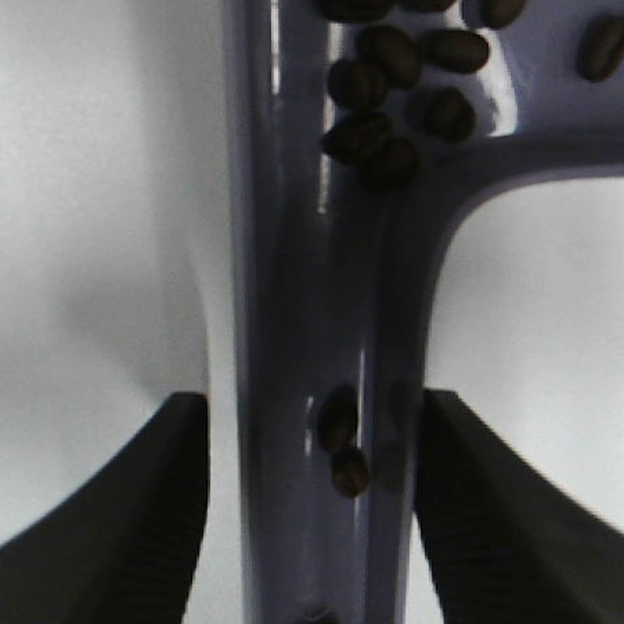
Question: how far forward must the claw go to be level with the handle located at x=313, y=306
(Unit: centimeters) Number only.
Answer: 1.4

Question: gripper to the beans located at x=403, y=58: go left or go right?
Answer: right

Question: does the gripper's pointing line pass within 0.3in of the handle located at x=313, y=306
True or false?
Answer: False

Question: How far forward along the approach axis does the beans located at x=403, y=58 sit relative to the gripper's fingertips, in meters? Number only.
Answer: 0.017

